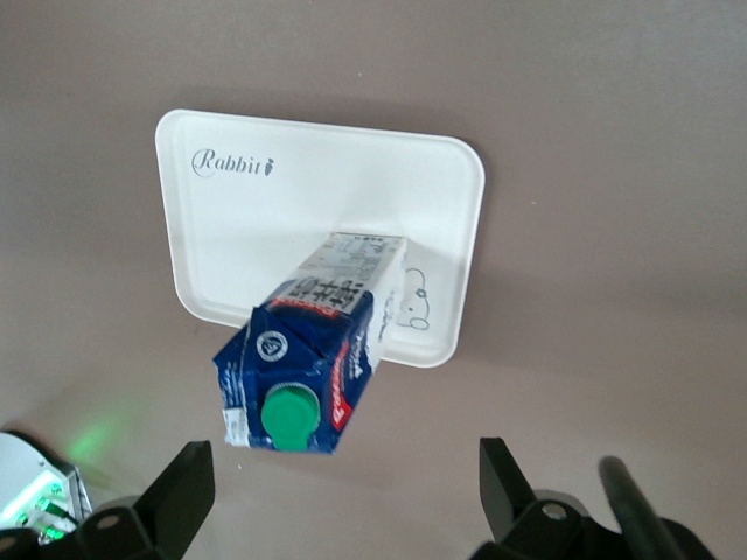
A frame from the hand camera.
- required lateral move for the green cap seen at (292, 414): left
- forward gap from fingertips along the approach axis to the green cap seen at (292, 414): 0.09 meters
